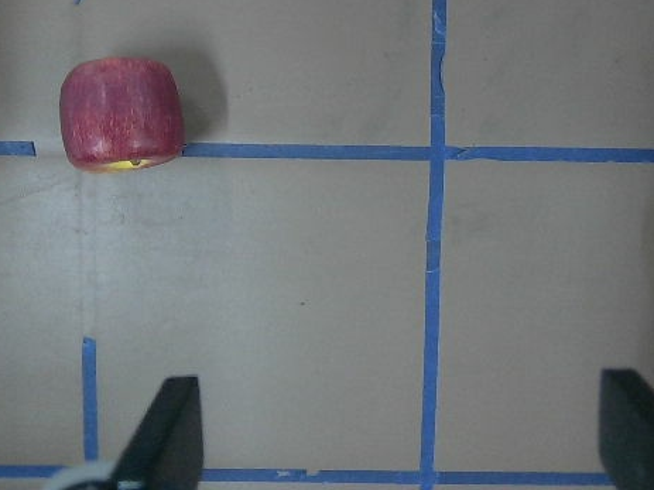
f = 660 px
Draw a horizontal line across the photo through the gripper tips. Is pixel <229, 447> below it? Yes.
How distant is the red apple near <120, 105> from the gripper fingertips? Measured at the fingertips, my distance to the red apple near <120, 105> is 29.9 centimeters.
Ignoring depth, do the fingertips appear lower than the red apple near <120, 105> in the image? Yes.
